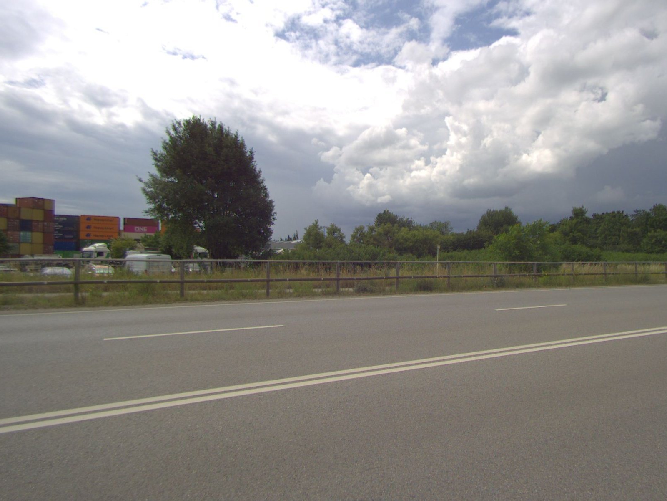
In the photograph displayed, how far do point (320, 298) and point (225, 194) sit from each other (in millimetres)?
24228

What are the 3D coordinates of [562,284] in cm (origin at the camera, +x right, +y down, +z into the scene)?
(1019, 145, 1759)

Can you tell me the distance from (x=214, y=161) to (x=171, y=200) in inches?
174

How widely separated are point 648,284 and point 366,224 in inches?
1204

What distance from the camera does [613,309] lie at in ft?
34.8

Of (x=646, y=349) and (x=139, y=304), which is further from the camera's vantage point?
(x=139, y=304)

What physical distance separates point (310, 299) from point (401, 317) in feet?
11.6

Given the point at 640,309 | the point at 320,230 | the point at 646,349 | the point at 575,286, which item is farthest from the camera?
the point at 320,230

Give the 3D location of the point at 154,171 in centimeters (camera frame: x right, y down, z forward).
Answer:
(-1518, -644, 3616)

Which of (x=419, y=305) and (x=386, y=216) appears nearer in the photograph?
(x=419, y=305)

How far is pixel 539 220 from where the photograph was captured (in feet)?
82.4

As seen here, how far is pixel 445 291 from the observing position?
14.5 metres

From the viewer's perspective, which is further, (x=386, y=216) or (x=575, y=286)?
(x=386, y=216)

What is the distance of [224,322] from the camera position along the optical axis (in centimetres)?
832

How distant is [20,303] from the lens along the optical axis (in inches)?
429

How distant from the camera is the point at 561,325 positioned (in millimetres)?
8231

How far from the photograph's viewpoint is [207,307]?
1028cm

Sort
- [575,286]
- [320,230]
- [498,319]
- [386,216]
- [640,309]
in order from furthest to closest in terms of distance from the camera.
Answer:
[386,216]
[320,230]
[575,286]
[640,309]
[498,319]

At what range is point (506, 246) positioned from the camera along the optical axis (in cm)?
2499

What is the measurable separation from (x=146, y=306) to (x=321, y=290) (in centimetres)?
587

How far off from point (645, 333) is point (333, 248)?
2282 cm

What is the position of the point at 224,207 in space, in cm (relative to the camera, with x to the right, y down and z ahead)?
(-910, -348, 3530)

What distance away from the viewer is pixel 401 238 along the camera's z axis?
50046mm
